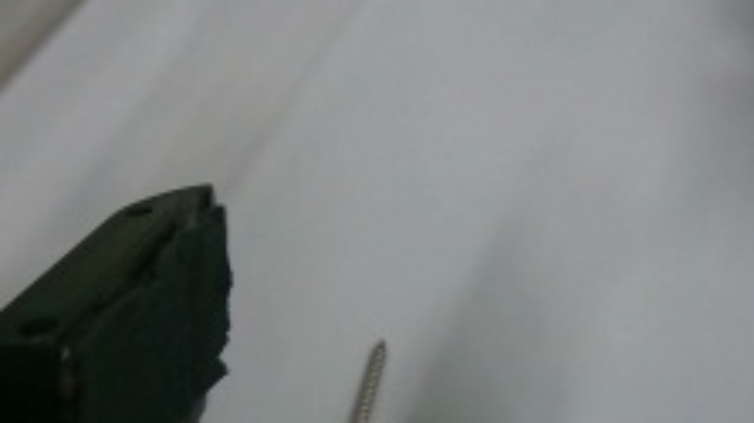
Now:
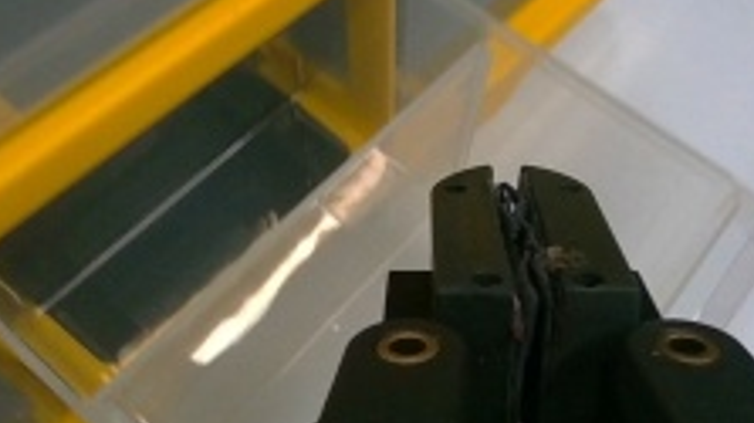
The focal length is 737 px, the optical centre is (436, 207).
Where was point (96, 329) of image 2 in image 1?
out of view
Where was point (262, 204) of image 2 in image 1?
out of view
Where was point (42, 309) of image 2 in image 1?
out of view
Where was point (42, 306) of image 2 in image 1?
out of view
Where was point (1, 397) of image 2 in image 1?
out of view
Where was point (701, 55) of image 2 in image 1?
out of view
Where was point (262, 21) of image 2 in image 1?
out of view
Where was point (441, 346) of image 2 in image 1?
on the gripper
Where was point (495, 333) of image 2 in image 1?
on the gripper
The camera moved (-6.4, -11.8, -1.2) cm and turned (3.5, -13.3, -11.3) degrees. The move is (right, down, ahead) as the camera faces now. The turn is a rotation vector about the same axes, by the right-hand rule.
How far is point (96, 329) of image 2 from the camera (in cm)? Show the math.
Match in image 1: out of view, so can't triangulate
Depth by eye ≈ 21.0 cm
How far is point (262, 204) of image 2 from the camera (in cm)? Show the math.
Match in image 1: out of view, so can't triangulate
Depth by eye ≈ 23.4 cm
